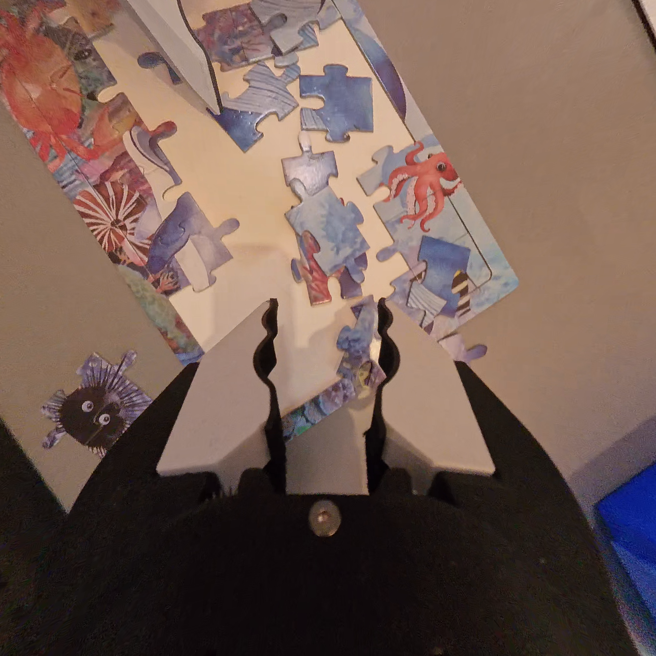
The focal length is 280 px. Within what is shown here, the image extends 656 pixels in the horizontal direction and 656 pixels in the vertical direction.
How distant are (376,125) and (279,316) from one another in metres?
0.140

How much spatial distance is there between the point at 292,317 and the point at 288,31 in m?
0.178

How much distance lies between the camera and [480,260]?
186 millimetres

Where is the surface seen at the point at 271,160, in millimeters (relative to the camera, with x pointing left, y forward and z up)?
(36, 175, 106)

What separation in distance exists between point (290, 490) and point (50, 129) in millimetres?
265

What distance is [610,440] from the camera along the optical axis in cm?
19.6

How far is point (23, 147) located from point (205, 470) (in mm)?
230

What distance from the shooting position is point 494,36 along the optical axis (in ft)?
0.601

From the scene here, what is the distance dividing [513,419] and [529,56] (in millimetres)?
251

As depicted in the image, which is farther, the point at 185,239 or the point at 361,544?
the point at 185,239

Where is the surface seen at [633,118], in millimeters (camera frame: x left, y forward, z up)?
(-213, 192, 147)

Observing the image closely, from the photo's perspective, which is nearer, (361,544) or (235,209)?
(361,544)

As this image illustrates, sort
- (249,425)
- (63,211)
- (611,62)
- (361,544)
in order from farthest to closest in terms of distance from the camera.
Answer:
(611,62) > (63,211) > (249,425) > (361,544)

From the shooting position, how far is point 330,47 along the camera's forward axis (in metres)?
0.176

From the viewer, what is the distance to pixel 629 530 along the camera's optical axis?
0.169 meters

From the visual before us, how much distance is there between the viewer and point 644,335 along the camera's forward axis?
19.6 centimetres

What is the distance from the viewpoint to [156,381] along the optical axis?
0.172m

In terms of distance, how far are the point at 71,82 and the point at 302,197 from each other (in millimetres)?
151

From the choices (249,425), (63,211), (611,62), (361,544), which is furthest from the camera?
(611,62)

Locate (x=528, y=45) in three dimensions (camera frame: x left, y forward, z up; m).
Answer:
(-0.135, 0.185, 0.190)

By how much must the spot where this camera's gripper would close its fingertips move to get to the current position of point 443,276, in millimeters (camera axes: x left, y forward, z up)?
(-76, 31, 19)

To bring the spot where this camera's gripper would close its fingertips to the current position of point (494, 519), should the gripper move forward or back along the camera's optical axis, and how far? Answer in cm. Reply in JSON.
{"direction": "back", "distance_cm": 9.9}

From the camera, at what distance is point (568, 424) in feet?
0.634

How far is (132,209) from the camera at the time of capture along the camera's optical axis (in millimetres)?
168

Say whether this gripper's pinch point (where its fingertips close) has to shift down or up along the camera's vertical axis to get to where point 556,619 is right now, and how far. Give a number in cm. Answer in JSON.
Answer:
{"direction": "down", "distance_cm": 5.6}

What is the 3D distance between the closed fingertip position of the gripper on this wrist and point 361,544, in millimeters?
118
